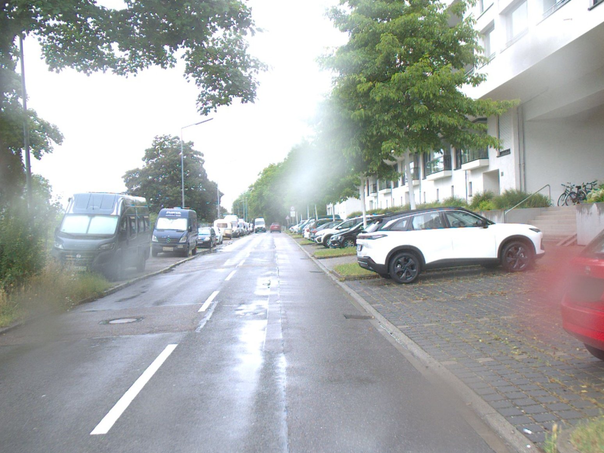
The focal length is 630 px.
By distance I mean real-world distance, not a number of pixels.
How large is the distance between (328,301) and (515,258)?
5426 mm

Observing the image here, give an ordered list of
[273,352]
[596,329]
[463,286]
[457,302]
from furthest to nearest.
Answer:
1. [463,286]
2. [457,302]
3. [273,352]
4. [596,329]

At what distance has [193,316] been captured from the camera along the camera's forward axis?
416 inches

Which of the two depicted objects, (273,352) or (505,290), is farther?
(505,290)

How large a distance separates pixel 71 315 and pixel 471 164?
1198 inches

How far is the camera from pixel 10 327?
10.3 metres

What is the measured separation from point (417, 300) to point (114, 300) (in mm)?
6973

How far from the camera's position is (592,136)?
31544 mm

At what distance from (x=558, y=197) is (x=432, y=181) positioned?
1789cm

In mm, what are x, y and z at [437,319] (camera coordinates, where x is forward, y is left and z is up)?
(9730, -2088, -1364)

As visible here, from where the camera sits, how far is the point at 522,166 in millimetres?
32686

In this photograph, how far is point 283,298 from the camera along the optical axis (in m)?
12.7

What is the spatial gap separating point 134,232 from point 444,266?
1144 cm

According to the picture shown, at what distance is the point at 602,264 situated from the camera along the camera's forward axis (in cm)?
553

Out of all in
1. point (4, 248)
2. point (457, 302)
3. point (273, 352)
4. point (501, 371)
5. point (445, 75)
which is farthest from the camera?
point (445, 75)

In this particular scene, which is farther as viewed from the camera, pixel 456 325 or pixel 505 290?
pixel 505 290

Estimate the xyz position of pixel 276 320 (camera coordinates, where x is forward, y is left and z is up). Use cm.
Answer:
(989, 41, -141)

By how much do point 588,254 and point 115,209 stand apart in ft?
55.0

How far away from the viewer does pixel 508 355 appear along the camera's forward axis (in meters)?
7.04

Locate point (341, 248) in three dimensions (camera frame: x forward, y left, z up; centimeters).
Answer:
(2946, -186, -100)

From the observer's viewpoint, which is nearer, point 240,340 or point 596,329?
point 596,329

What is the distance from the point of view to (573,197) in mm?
31859

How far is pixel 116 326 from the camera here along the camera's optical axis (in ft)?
32.5
